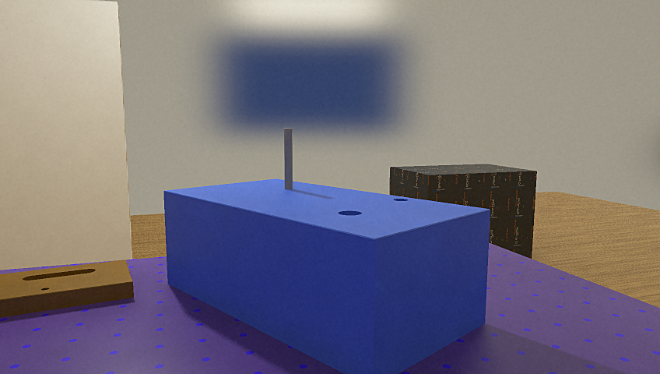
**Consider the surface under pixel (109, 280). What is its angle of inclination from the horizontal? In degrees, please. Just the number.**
1

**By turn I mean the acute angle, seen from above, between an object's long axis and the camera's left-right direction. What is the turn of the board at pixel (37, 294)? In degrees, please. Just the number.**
27

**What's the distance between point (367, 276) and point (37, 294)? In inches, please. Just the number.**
9.1

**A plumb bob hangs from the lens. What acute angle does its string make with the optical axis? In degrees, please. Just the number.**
82

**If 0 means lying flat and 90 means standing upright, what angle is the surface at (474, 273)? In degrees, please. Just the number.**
90

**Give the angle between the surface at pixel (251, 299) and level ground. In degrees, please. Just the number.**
90

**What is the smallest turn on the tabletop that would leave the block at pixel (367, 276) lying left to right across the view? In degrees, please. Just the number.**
46

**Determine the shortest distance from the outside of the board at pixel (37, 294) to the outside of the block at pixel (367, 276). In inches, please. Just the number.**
1.0

